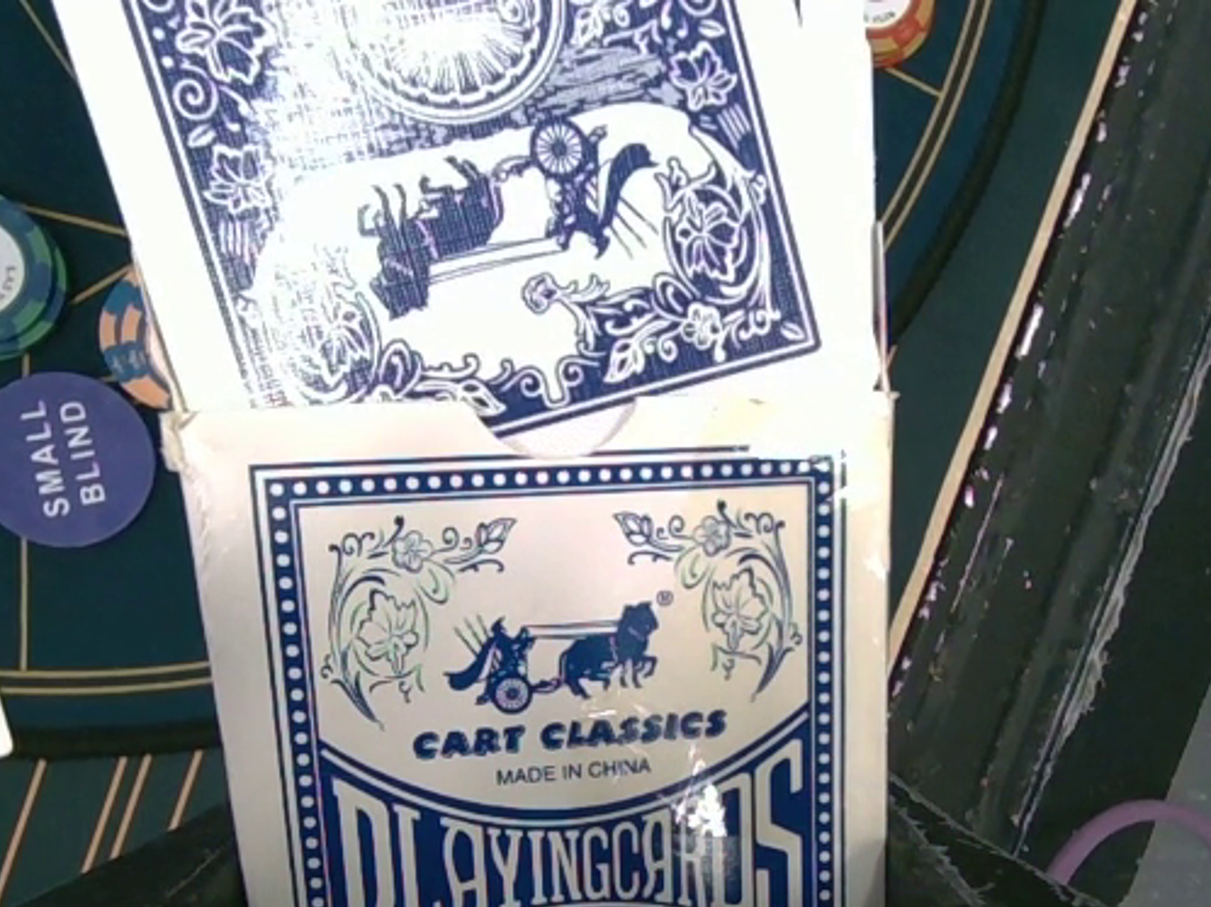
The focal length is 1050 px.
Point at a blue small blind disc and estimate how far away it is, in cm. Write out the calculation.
Position in the image: (62, 458)
Opposite edges: (62, 373), (62, 548)
Apparent size = 548 - 373 = 175 px
True size ≈ 4.7 cm
Distance = focal length × true size / apparent size = 1050 × 4.7 / 175 = 28.2 cm
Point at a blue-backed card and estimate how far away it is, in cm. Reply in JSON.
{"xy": [487, 186], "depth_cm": 9.1}
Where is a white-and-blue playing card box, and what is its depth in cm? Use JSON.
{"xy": [560, 827], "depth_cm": 10.0}
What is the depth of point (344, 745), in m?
0.10
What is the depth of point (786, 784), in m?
0.10
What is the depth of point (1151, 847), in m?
0.36
